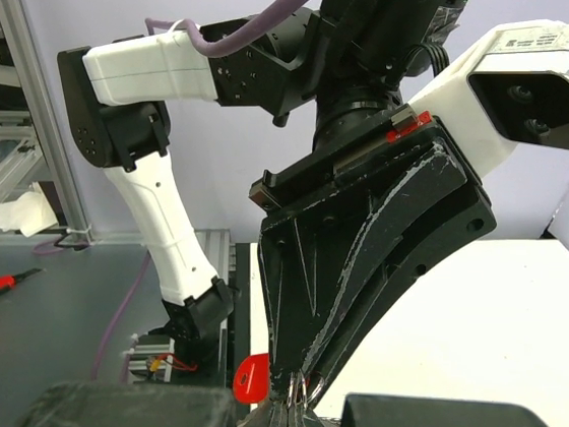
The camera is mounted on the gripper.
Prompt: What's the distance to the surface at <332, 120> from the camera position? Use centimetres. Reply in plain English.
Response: Relative to the camera, the surface at <332, 120> sits at a depth of 20.4 cm.

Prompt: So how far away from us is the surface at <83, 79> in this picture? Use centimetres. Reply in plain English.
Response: The distance between the lens and the surface at <83, 79> is 37.8 cm.

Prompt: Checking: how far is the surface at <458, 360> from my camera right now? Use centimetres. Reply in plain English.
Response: The z-distance from the camera to the surface at <458, 360> is 59.8 cm.

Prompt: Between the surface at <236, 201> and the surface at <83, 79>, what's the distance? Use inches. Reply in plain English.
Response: A string stretched from the surface at <236, 201> to the surface at <83, 79> would measure 16.9 in.

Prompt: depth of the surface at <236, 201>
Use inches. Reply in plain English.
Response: The camera is separated from the surface at <236, 201> by 30.8 in.

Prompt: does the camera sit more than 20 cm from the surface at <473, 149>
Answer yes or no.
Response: No.

